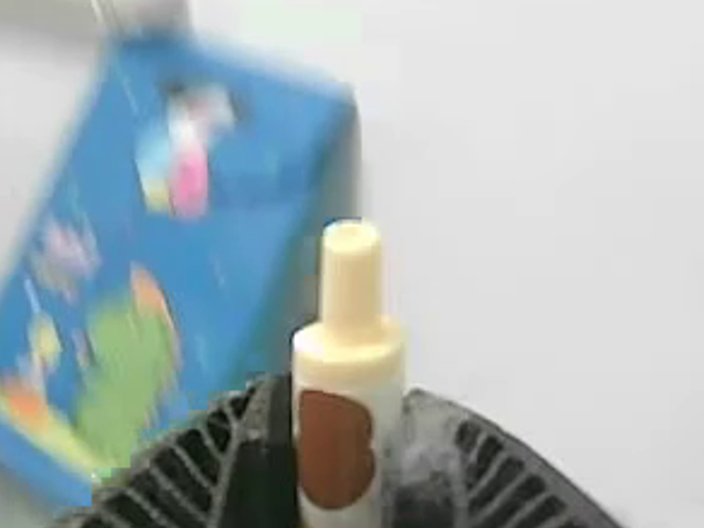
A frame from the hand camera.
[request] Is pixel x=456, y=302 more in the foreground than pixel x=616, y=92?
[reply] No
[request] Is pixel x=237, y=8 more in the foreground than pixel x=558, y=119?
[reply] No
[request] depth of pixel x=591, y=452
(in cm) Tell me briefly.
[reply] Estimated at 58.2 cm.
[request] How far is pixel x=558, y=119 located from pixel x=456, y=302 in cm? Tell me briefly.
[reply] Estimated: 12.8 cm.
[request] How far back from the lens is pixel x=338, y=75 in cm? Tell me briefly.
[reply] 60.7 cm.
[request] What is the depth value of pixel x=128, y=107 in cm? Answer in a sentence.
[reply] The depth is 66.0 cm.
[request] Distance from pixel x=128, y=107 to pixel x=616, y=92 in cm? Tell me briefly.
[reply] Close to 30.1 cm.
